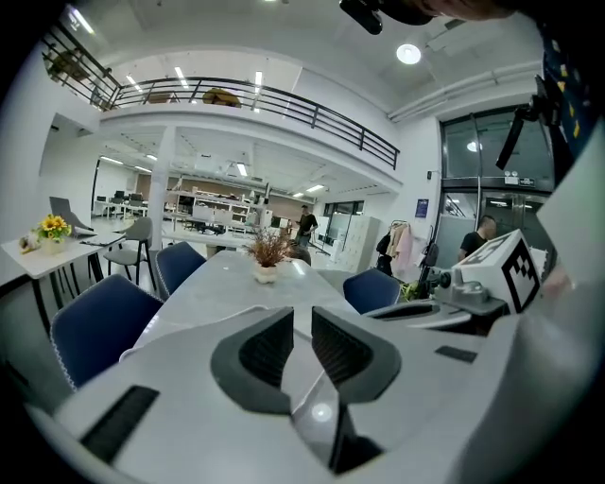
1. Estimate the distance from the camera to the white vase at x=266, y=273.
0.61 m
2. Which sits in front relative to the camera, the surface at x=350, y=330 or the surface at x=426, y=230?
The surface at x=350, y=330
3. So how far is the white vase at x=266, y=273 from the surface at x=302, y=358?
0.39 m
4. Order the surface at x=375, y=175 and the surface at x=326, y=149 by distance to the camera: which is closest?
The surface at x=326, y=149
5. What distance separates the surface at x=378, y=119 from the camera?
3.06 m
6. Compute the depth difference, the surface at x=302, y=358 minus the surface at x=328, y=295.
-0.36 m
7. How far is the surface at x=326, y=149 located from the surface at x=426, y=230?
2.81 m
